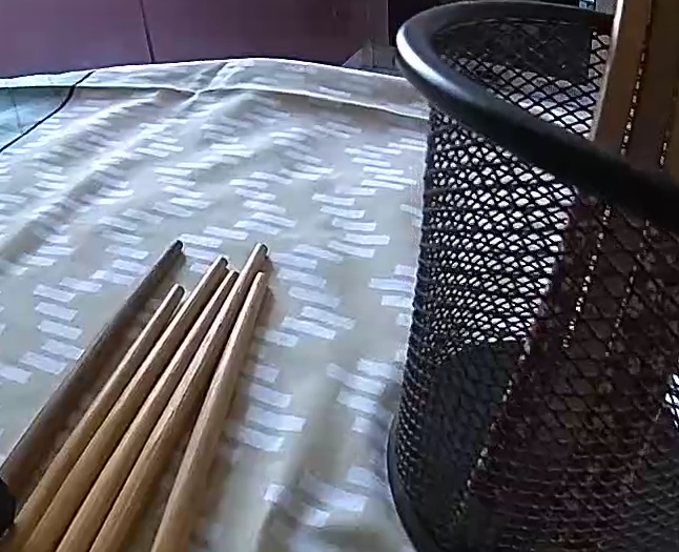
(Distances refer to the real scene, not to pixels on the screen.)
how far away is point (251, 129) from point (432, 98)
0.216 meters
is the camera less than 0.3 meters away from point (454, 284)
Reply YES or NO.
YES
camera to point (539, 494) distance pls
0.102 meters
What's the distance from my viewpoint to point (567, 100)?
0.125 meters
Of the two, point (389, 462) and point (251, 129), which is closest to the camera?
point (389, 462)
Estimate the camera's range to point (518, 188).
0.082 meters
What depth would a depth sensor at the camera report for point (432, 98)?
0.083 meters
